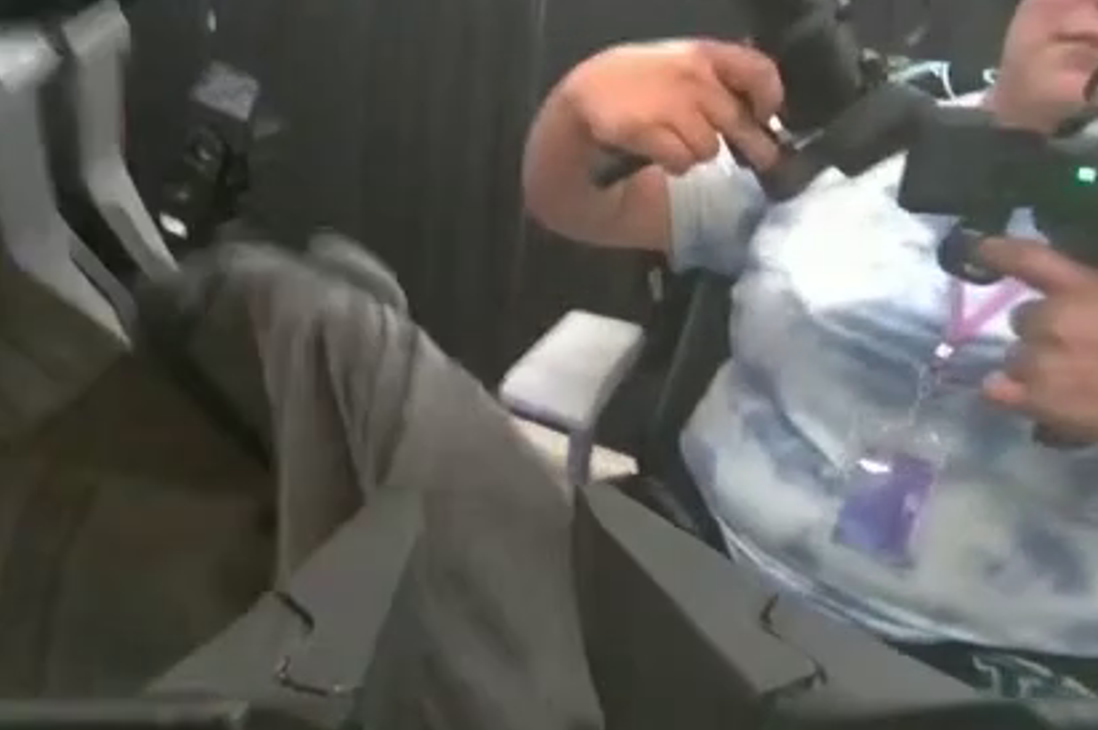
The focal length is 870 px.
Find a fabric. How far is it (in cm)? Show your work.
Position in the image: (1054, 528)
Edges: (672, 193), (1087, 655)
Size in the image = √((1087 − 672)² + (655 − 193)²) = 621 px
Real size ≈ 48.4 cm
Depth = focal length × real size / size in the image = 870 × 48.4 / 621 = 67.8 cm
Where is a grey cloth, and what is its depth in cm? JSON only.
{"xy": [78, 550], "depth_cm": 13.9}
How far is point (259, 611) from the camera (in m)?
0.071
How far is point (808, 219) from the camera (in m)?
0.736
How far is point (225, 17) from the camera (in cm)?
242.0
